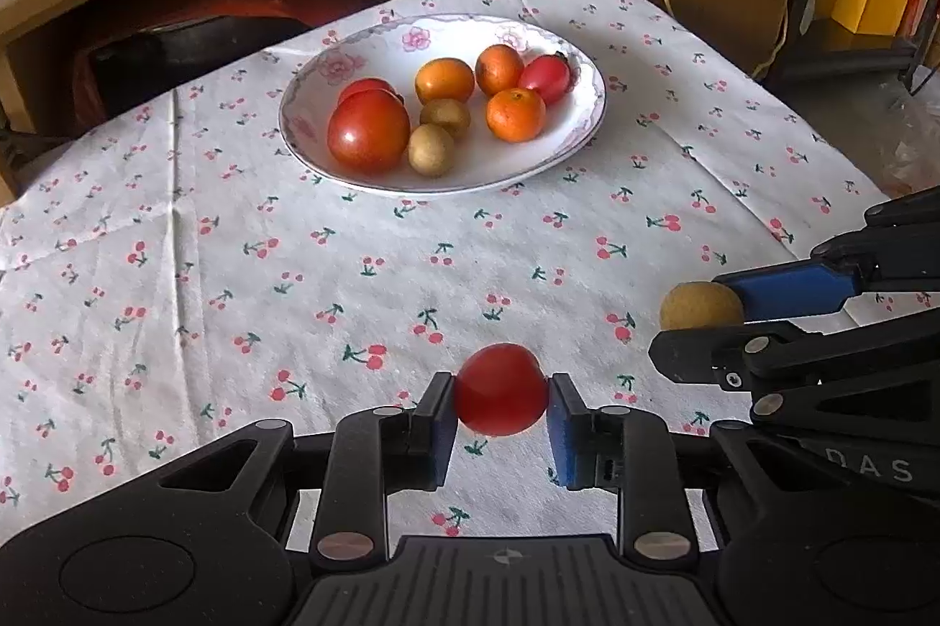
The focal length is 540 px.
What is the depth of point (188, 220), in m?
0.262
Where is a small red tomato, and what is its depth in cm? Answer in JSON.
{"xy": [501, 389], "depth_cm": 14.2}
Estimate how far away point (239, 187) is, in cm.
27.9
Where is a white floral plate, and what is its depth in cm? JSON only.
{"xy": [479, 159], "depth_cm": 28.4}
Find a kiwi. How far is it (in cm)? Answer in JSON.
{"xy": [699, 305], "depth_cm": 16.5}
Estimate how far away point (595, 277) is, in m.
0.245
